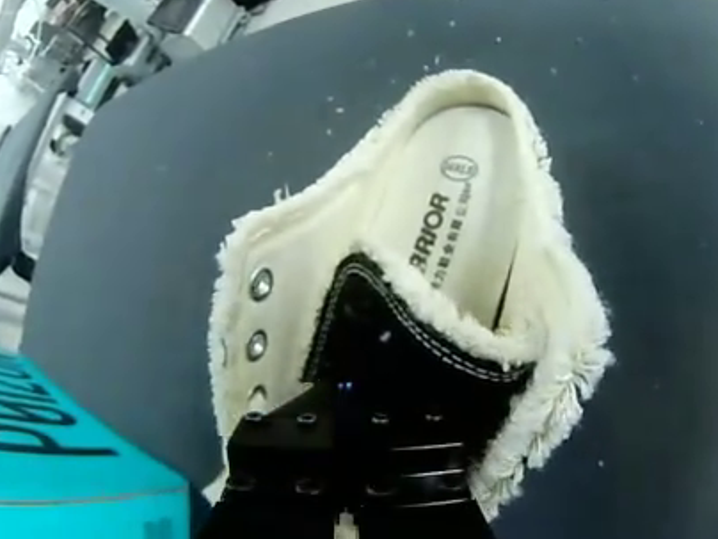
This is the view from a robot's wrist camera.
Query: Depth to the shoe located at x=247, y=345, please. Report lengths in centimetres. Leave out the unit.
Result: 10.0
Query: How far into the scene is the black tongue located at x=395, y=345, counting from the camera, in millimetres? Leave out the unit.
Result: 106
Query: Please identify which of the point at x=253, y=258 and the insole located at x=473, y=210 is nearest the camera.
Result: point at x=253, y=258
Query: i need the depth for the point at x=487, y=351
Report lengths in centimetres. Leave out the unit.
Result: 9.8
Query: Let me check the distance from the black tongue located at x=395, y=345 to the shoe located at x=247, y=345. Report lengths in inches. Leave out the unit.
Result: 1.6
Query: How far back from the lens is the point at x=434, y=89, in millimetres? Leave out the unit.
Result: 150
